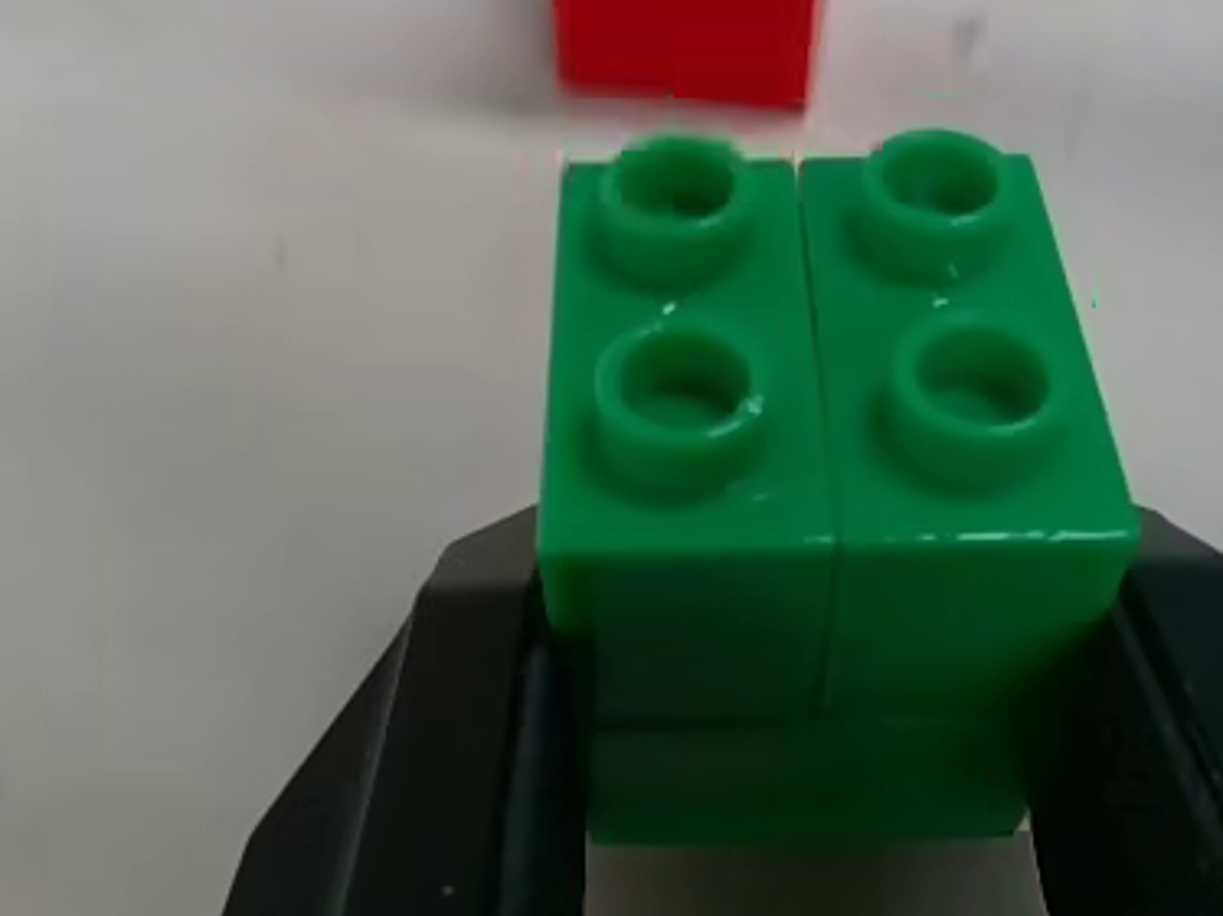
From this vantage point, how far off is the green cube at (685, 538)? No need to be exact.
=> 0.07 metres.
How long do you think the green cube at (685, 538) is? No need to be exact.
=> 0.04 metres.
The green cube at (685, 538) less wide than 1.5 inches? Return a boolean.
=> True
